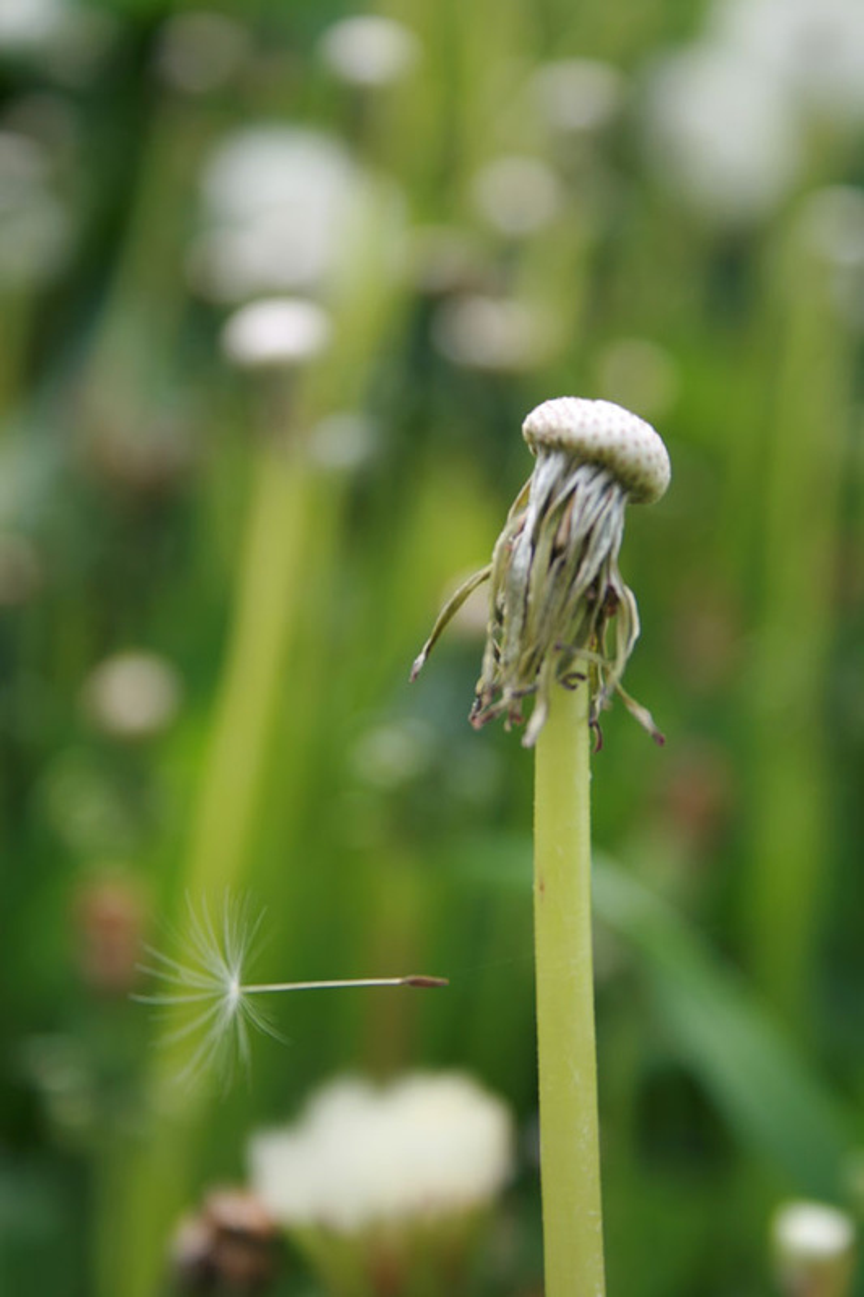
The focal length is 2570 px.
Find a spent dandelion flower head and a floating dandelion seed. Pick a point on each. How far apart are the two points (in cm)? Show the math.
Spent dandelion flower head: pixel (564, 566), depth ≈ 13.2 cm
Floating dandelion seed: pixel (227, 988), depth ≈ 14.0 cm
Gap across the image ≈ 2.9 cm
Depth gap = 14.0 − 13.2 = 0.8 cm
Distance = √(gap across the image² + depth gap²) = √(2.9² + 0.8²) = 3.0 cm
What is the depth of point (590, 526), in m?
0.13
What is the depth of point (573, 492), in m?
0.13
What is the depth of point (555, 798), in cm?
13.0
